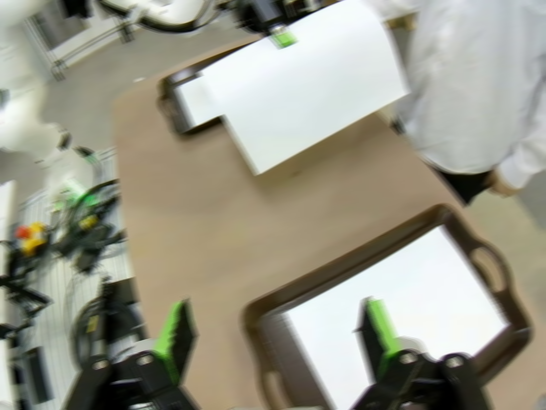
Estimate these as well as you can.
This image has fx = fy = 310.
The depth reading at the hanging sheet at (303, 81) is sixteen inches.
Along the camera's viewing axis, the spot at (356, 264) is eighteen inches out.
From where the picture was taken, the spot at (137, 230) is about twenty-two inches away.
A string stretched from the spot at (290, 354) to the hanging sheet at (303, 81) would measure fifteen inches.
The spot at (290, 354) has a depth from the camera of sixteen inches.
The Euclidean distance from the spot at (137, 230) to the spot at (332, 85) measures eighteen inches.
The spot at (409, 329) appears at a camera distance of sixteen inches.
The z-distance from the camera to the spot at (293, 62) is sixteen inches.
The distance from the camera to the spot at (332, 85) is seventeen inches.
